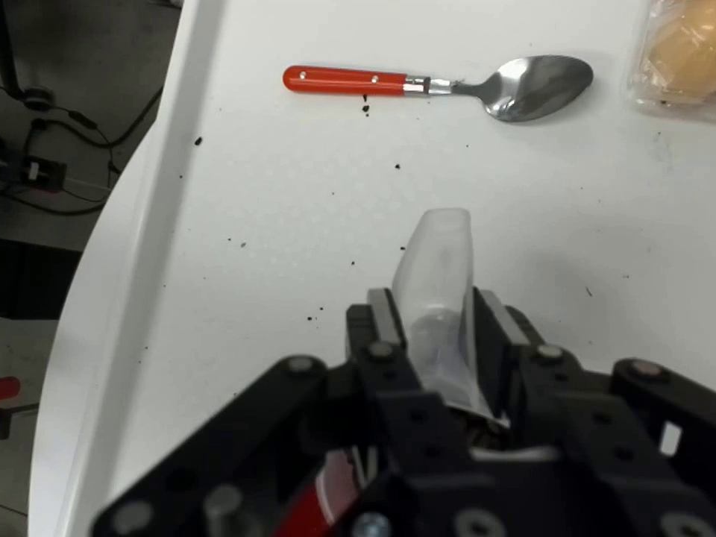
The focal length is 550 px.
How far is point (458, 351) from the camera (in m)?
0.162
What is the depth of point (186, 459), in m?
0.094
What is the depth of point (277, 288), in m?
0.371
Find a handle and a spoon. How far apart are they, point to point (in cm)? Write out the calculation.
Handle: at (306, 79), depth ≈ 36.5 cm
Spoon: at (535, 84), depth ≈ 31.1 cm
Gap in the image plane ≈ 13.4 cm
Depth gap = 36.5 - 31.1 = 5.4 cm
Distance = sqrt(gap in the image plane^2 + depth gap^2) = sqrt(13.4^2 + 5.4^2) = 14.4 cm
